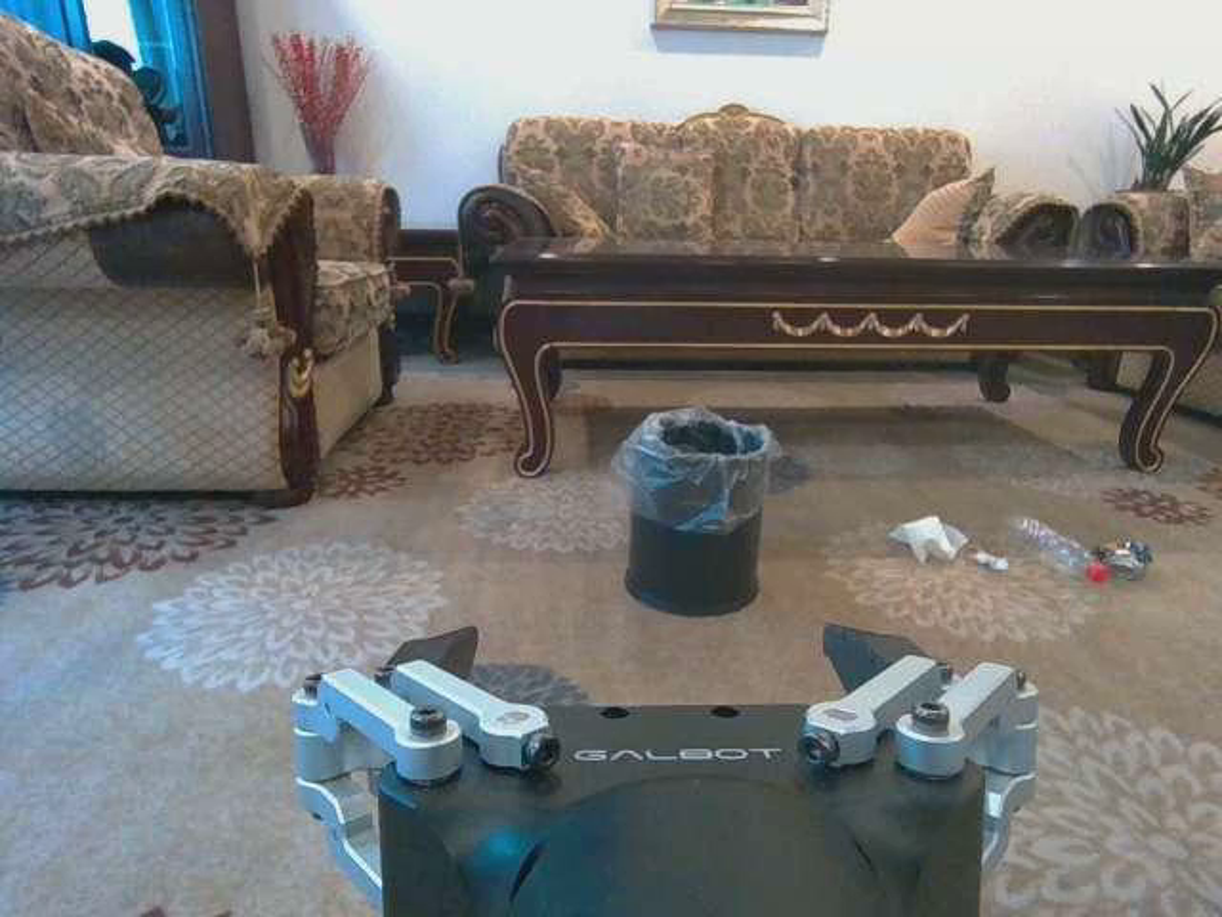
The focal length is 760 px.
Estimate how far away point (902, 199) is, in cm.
328.1
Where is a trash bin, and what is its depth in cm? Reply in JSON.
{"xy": [694, 467], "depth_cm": 110.2}
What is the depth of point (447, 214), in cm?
348.7
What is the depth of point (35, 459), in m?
1.46
